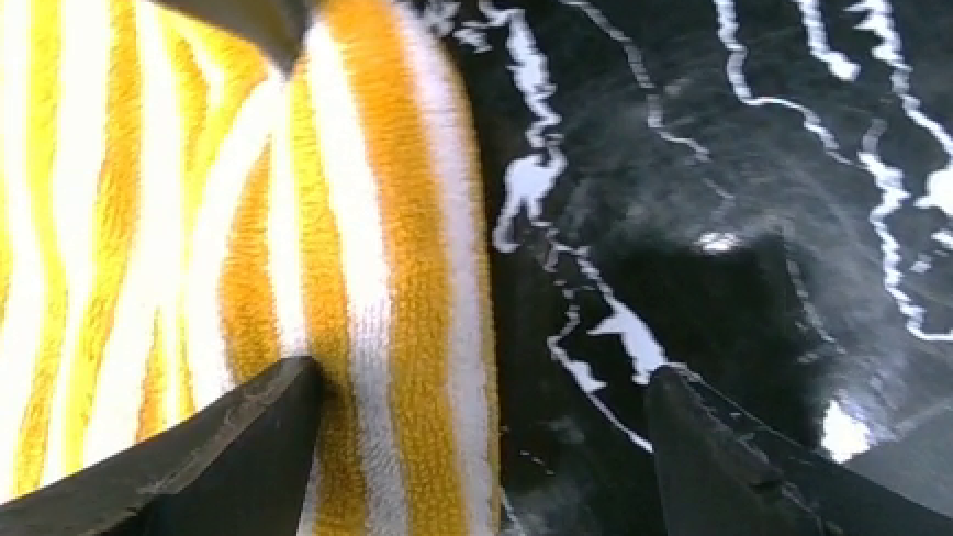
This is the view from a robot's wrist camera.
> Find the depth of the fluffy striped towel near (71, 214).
17.3 centimetres
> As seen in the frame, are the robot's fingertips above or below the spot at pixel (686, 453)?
above
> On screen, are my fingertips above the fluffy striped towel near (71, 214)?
no
